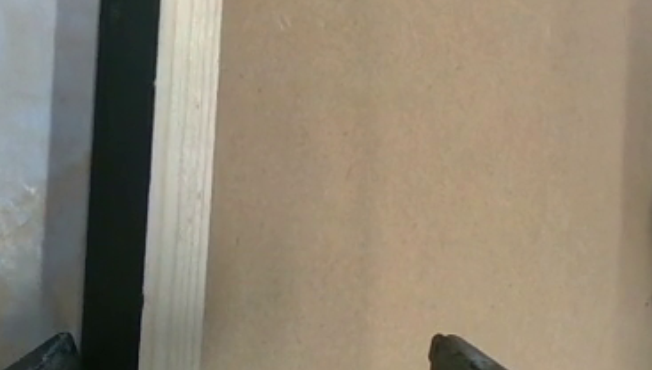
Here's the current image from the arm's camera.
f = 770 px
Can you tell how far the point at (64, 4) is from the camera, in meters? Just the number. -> 0.147
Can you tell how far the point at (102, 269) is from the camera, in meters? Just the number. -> 0.148
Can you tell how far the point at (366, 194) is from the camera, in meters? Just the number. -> 0.212
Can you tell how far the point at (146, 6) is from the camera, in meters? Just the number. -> 0.149
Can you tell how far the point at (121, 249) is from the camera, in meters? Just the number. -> 0.147
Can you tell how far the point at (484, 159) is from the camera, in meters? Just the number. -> 0.259
